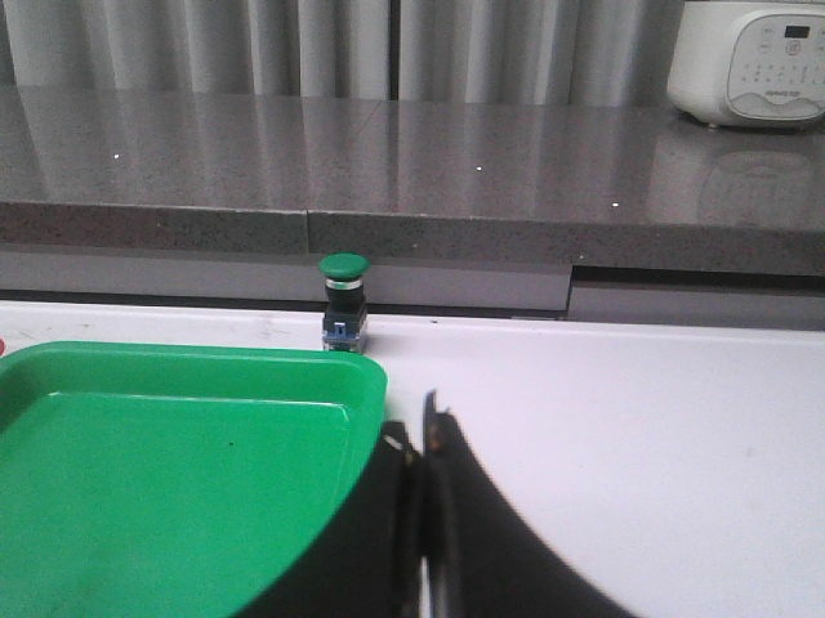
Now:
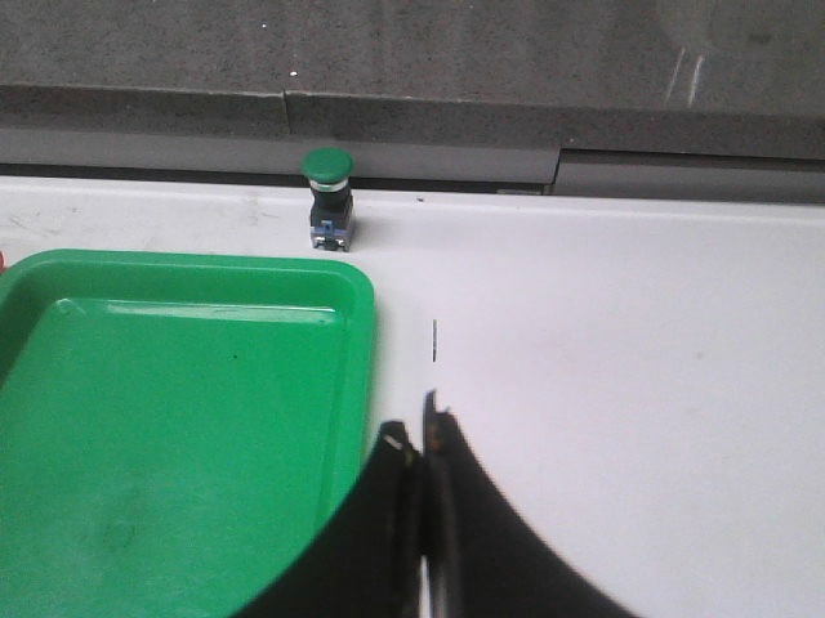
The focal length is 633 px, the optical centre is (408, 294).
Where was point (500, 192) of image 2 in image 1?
[514, 318]
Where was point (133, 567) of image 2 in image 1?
out of view
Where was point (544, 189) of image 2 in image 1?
[558, 316]
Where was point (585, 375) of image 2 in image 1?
[624, 468]
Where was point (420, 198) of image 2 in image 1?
[434, 321]
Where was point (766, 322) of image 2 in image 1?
[815, 424]
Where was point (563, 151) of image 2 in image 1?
[575, 270]
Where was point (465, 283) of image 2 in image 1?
[483, 387]
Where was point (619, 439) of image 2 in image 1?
[674, 531]
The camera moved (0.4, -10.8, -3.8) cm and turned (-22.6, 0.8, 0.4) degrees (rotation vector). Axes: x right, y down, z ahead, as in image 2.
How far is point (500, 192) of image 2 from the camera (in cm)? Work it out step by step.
Same point in image 1: (514, 318)
Lens distortion: small
Without the rotation = (514, 318) rotated by (22.6, -0.8, -0.4) degrees = (511, 58)
Parallax in y = 58 − 192 = -134 px
Pixels from centre = 58 − 294 = -236 px
Depth = (focal length × move down − pixels from centre × move ahead) ÷ parallax = (633 × (-10.8) − (-236) × (-3.8)) ÷ (-134) = (-6836.4 − 896.8) ÷ (-134) = -7733.2 ÷ (-134) = 57.7 cm
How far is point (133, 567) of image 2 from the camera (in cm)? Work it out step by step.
Same point in image 1: out of view, so can't triangulate
Depth by eye ≈ 34.2 cm
